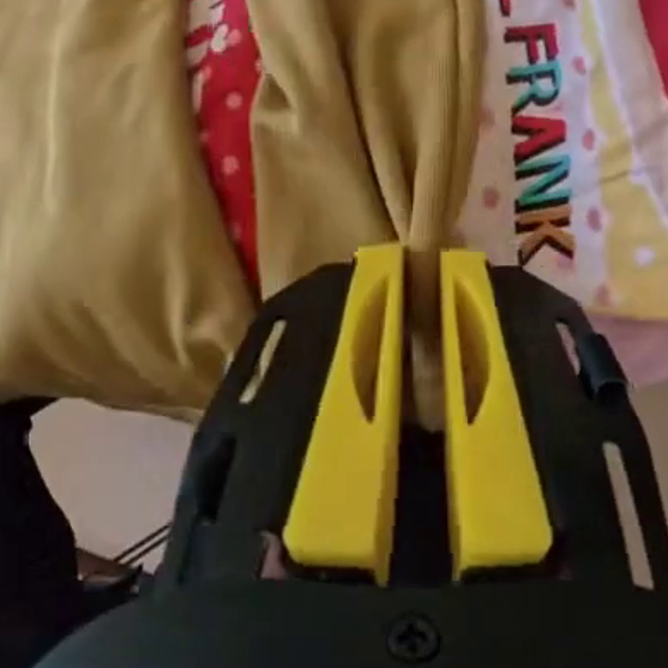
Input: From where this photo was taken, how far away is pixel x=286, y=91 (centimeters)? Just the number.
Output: 15.7
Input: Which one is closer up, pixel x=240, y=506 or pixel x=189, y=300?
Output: pixel x=240, y=506
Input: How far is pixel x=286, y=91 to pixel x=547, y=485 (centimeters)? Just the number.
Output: 15.0
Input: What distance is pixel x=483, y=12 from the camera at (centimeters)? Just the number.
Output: 14.0
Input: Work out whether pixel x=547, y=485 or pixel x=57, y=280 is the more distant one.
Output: pixel x=57, y=280
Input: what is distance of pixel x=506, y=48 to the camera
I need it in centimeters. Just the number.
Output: 14.0
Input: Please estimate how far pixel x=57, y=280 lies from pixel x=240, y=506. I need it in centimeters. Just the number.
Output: 18.1
